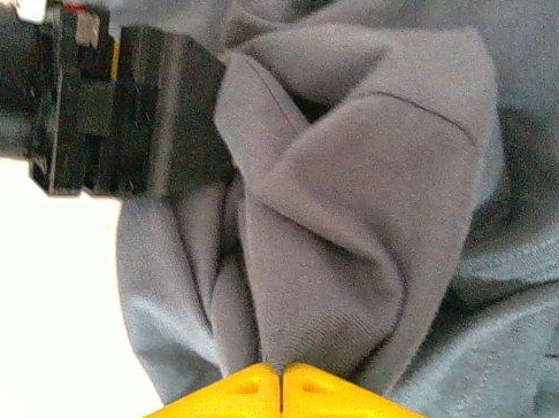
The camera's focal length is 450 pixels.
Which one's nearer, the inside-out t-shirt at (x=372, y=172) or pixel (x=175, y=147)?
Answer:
The inside-out t-shirt at (x=372, y=172) sits closer.
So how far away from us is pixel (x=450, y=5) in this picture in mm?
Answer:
The camera is 185 mm from pixel (x=450, y=5).
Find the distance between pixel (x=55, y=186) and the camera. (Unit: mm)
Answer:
Roughly 143 mm.
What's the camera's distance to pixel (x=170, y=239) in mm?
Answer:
Roughly 154 mm.
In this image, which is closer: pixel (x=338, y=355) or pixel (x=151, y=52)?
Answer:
Pixel (x=338, y=355) is closest.
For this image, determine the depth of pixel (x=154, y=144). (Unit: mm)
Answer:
Around 156 mm.
